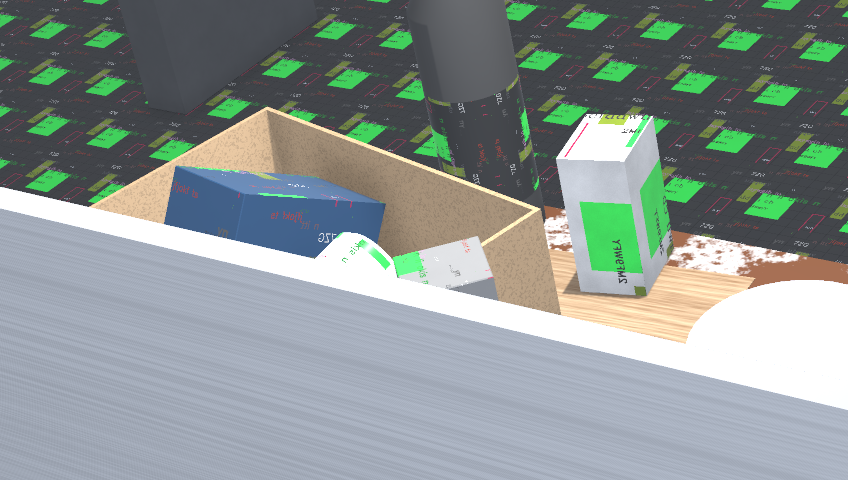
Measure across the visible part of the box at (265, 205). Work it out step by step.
Real size: about 19.5 cm
Endpoints: (172, 185), (379, 231)
Apparent size = sqrt((379 - 172)^2 + (231 - 185)^2) = 212 px
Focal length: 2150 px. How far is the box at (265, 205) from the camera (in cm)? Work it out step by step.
Depth = focal length * real size / apparent size = 2150 * 19.5 / 212 = 197.8 cm
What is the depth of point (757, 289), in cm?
182.0
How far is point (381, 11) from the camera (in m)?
4.78
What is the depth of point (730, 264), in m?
1.90
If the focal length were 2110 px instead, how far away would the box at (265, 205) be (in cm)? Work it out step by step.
Depth = focal length * real size / apparent size = 2110 * 19.5 / 212 = 194.1 cm
